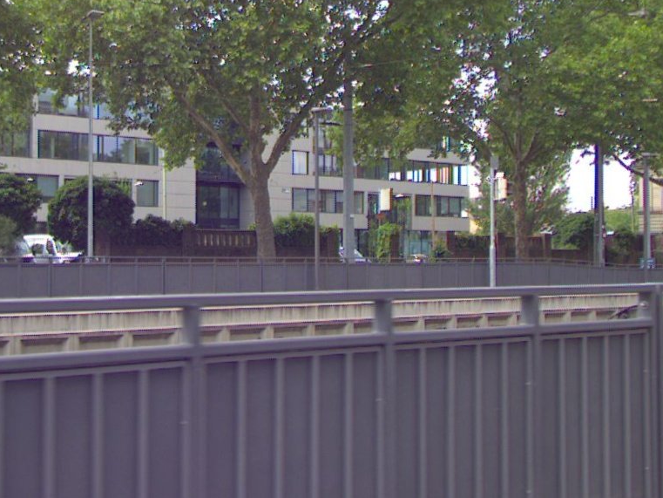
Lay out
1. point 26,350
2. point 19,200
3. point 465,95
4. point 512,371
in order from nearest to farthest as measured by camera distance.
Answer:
point 512,371
point 26,350
point 19,200
point 465,95

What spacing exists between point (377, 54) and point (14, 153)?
154 ft

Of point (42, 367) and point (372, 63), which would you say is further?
point (372, 63)

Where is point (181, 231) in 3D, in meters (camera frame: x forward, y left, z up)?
(41.23, 7.29, 0.79)

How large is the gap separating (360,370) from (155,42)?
20327 mm

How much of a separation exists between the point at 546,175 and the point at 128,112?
55.4 metres

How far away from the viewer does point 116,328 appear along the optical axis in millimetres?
13829

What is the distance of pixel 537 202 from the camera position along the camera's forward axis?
259 feet

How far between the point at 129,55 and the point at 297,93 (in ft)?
24.9

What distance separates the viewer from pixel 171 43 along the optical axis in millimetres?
25662

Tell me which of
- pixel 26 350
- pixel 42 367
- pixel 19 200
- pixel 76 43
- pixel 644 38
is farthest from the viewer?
pixel 644 38

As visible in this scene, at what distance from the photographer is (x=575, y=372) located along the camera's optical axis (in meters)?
3.37

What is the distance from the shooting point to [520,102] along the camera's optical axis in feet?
125

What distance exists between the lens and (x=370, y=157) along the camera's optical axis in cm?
4861

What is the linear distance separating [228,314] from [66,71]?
19.0 meters

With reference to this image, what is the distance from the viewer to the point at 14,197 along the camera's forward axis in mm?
35037

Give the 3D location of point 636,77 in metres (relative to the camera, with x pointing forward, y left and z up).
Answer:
(36.75, -11.50, 6.47)

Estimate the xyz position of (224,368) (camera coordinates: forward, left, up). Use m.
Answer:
(6.85, 0.86, -0.92)

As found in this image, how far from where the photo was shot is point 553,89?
3780 centimetres

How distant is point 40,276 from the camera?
17.4 meters

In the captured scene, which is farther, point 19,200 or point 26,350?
point 19,200

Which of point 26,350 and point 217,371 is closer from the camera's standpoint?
point 217,371

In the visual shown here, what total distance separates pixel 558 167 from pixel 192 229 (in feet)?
148
